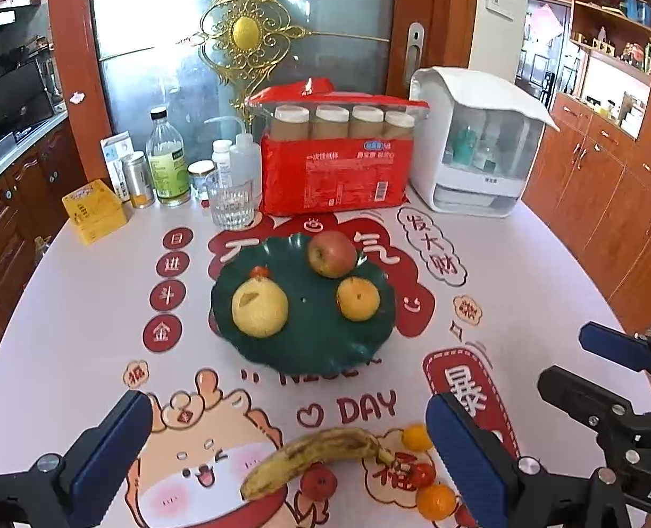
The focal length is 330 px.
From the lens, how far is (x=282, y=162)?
50.4 centimetres

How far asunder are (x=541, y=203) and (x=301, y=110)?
2114mm

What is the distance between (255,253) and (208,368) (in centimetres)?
18.6

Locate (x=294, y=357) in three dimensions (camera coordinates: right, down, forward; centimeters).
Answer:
(-3.4, 10.8, 36.5)

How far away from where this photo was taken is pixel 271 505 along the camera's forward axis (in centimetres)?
24.5

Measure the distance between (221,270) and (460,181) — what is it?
0.467 metres

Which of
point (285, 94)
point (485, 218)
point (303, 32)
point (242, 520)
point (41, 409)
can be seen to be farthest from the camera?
point (485, 218)

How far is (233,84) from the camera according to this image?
1.909ft

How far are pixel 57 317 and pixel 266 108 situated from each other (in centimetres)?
46.0

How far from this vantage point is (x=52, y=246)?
0.490 meters

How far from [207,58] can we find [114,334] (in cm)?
53.9

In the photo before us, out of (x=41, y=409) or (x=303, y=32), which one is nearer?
(x=41, y=409)

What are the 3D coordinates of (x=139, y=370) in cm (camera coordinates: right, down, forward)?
(-22.4, 12.6, 33.3)

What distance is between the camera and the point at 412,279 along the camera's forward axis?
49.7cm

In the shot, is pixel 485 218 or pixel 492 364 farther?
pixel 485 218

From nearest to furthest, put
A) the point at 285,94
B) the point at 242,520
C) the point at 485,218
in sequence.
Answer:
the point at 242,520, the point at 285,94, the point at 485,218

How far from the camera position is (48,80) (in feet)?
4.166

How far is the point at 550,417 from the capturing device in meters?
0.334

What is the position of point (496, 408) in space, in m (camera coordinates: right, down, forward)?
(0.222, 0.172, 0.343)

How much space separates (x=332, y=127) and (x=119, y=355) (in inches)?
18.23

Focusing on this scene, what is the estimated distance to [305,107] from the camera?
0.487 meters

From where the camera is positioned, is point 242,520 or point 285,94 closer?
point 242,520

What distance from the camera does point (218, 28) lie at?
19.40 inches
